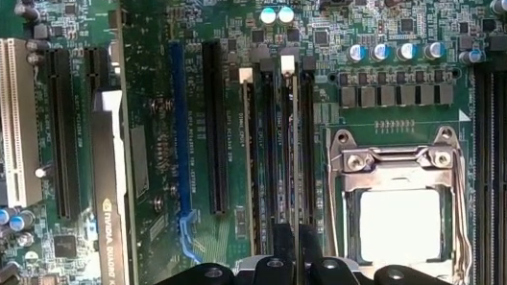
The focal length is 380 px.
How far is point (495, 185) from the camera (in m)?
0.204
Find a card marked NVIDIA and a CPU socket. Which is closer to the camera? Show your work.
Card marked NVIDIA: pixel (113, 193), depth ~ 13.5 cm
CPU socket: pixel (399, 203), depth ~ 19.9 cm
Compare the depths: 13.5 < 19.9
Closer: card marked NVIDIA
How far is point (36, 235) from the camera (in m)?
0.206
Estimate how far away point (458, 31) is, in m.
0.200
